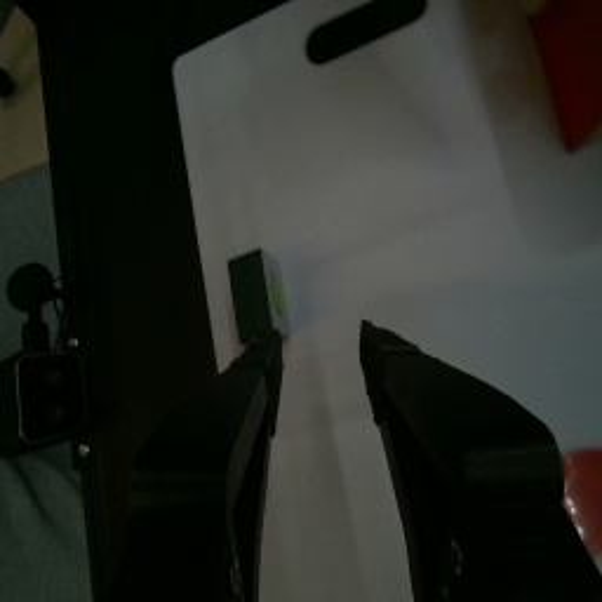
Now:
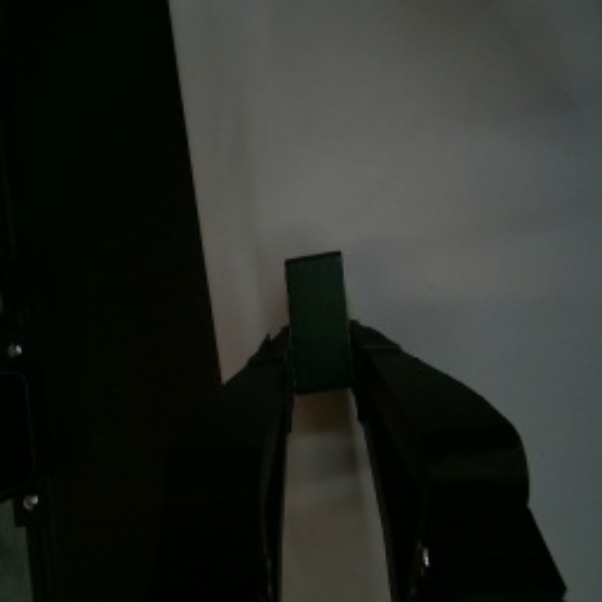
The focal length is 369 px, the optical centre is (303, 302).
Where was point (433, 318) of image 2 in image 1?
[365, 285]
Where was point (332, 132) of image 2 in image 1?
[292, 162]
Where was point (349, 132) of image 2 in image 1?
[303, 161]
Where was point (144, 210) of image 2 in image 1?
[165, 228]
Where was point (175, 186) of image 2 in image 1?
[185, 210]
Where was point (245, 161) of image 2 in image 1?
[233, 187]
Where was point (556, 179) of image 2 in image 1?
[448, 180]
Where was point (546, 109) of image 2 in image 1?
[440, 131]
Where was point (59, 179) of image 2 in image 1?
[107, 212]
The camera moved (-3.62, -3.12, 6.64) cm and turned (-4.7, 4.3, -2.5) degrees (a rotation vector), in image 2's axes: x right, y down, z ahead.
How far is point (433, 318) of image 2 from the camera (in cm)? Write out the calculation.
In image 1: (365, 285)
Lens distortion: small
With the camera's turn undone = (365, 285) rotated by (4.7, -4.3, 2.5) degrees = (338, 257)
Parallax in x = 338 - 433 = -95 px
Pixels from centre = 338 - 303 = 35 px
Depth = (focal length * move right - pixels from centre * move ahead) / parallax = (369 * (-3.62) - 35 * 6.64) / (-95) = (-1335.78 - 232.4) / (-95) = -1568.18 / (-95) = 16.5 cm
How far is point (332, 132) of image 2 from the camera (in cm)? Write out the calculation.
In image 1: (292, 162)
Lens distortion: small, but non-square pixels can throw off triangulation
Estimated depth ~ 17.6 cm
